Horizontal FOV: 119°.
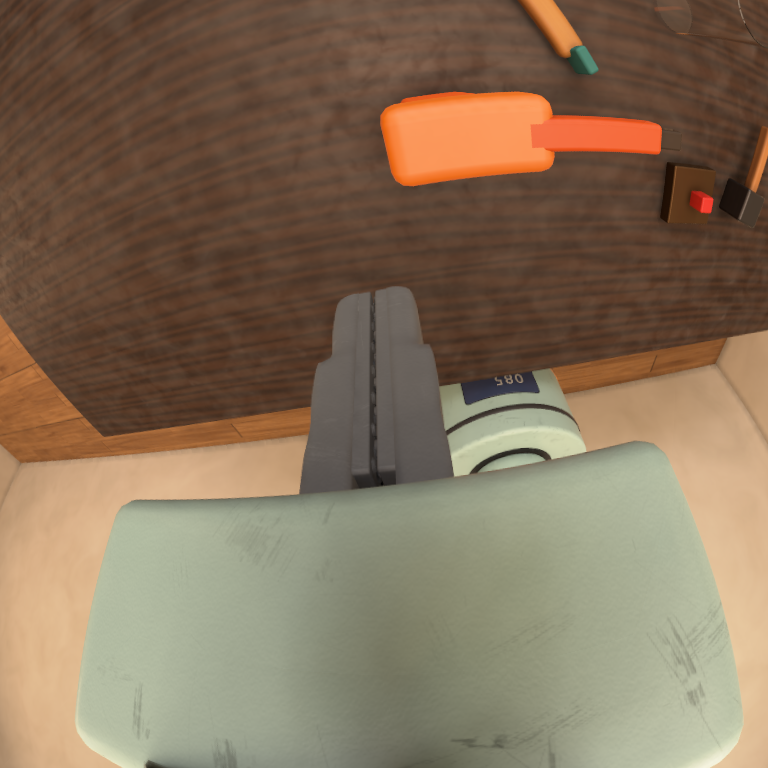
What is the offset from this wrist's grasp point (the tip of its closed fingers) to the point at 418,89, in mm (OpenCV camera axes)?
(40, -279, 182)

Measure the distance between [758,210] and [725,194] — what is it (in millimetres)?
62

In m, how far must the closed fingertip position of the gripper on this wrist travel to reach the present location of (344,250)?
0.36

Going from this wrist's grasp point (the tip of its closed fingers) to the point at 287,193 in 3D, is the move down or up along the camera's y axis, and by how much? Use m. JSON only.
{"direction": "up", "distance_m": 0.190}

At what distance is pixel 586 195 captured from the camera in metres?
0.39

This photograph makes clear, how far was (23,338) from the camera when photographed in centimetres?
51.0

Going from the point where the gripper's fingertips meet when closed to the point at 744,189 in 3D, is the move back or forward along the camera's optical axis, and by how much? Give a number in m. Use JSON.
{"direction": "forward", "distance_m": 0.173}

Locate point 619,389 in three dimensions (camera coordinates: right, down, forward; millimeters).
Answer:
(1309, 31, 1773)

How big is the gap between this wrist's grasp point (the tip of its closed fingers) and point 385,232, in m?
0.35

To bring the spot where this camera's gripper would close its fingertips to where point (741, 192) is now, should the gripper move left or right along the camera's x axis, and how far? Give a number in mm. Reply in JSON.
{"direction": "right", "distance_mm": 532}

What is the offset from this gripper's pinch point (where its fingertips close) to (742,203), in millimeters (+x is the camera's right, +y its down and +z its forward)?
(532, -227, 185)

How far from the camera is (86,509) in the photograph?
75.51 inches

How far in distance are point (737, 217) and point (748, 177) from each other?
2.88 inches

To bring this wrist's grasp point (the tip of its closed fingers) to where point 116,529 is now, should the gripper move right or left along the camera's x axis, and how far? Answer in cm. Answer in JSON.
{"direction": "left", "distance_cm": 4.1}

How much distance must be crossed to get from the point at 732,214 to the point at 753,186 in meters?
0.06

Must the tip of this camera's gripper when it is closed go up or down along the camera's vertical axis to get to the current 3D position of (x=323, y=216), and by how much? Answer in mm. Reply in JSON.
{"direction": "up", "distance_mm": 167}

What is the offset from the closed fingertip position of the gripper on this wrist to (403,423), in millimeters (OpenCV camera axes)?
(6, 47, -60)

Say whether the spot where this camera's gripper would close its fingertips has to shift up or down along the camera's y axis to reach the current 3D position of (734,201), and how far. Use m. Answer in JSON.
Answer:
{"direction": "up", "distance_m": 0.235}

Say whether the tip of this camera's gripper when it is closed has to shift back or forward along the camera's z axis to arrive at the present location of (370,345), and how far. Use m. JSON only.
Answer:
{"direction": "back", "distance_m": 0.040}

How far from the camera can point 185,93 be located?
0.29m
